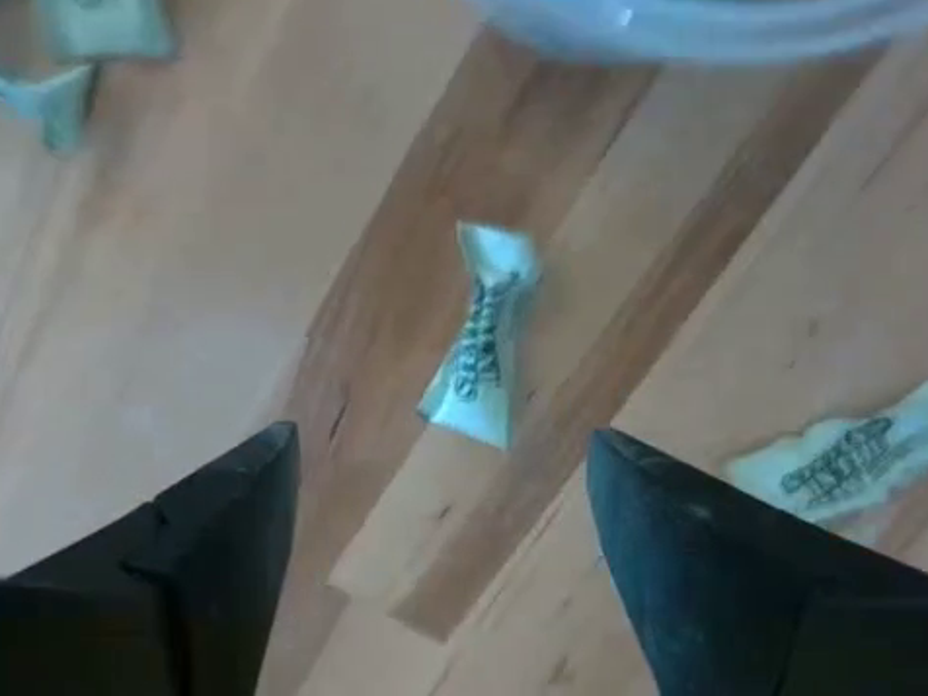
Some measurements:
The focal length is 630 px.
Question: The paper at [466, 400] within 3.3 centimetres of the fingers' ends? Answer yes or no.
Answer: no

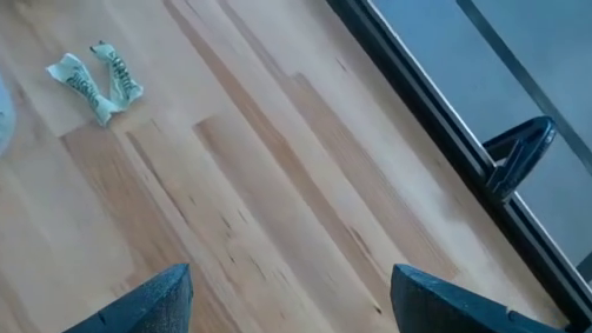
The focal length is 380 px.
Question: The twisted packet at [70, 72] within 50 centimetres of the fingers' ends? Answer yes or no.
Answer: yes

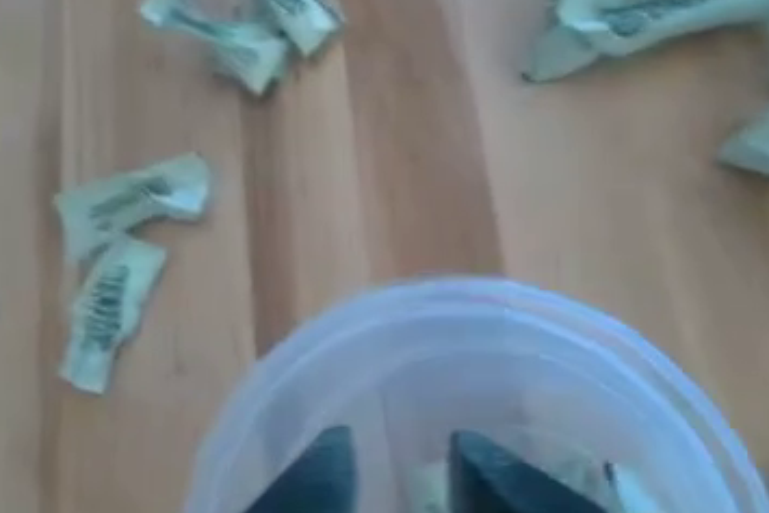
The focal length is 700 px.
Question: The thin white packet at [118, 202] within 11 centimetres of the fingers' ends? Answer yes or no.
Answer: no

